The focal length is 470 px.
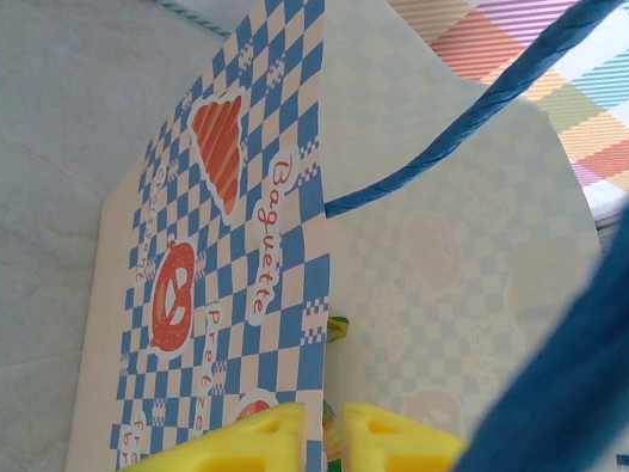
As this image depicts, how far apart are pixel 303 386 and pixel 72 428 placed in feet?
0.89

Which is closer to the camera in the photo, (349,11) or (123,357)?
(349,11)

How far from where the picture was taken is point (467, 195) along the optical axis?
288mm

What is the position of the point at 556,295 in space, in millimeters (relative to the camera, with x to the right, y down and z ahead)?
(133, 33, 254)

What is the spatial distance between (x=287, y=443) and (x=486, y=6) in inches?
19.83

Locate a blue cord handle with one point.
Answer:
[470, 118]

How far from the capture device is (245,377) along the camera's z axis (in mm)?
140

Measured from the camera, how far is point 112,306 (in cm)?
28.5

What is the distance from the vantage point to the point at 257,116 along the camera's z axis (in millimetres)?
167

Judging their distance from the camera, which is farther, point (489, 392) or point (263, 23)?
point (489, 392)

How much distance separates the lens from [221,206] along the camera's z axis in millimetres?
179

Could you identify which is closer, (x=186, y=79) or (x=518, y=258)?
(x=518, y=258)

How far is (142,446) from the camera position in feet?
0.66

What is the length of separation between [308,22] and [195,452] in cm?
13.1

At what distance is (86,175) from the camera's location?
0.37 meters

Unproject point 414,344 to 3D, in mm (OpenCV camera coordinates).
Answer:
(69, 75, 321)

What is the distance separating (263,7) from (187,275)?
109 millimetres

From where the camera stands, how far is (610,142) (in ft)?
2.18
